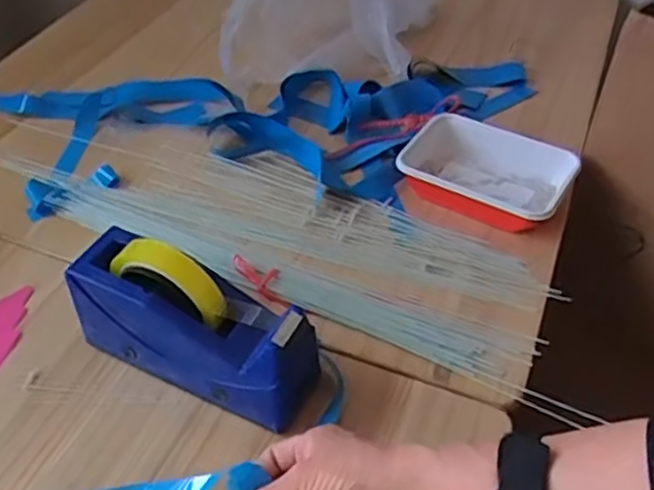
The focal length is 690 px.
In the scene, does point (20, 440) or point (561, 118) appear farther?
point (561, 118)

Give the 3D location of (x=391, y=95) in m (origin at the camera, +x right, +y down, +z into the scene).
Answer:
(0.079, -0.183, 0.853)

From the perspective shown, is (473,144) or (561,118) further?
(561,118)

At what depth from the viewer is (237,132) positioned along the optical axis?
2.725 ft

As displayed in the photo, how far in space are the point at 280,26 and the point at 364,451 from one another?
64.8 centimetres

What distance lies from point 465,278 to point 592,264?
0.201 metres

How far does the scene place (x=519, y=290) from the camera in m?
0.654

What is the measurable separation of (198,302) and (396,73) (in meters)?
0.477

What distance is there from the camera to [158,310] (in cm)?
52.6

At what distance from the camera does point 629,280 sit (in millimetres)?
782

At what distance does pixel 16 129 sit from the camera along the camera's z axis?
33.31 inches

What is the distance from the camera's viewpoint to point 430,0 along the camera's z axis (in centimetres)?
103.6

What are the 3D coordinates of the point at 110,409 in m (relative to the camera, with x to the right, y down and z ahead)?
(-0.182, 0.138, 0.576)

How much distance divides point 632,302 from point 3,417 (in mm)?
655

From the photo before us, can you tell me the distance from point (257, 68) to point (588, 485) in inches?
27.75

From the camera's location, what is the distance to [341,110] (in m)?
0.842

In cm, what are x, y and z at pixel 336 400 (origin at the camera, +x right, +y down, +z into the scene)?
(0.8, 13.1, 58.5)

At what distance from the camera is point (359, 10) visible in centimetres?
84.6

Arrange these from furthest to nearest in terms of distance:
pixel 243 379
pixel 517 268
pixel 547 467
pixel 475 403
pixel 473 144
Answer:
pixel 473 144 → pixel 517 268 → pixel 475 403 → pixel 243 379 → pixel 547 467

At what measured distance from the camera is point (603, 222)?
76.1cm

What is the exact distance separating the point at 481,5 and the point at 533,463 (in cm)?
100.5

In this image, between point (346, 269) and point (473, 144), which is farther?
point (473, 144)

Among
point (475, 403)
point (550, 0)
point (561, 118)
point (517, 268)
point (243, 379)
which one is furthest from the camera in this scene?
point (561, 118)
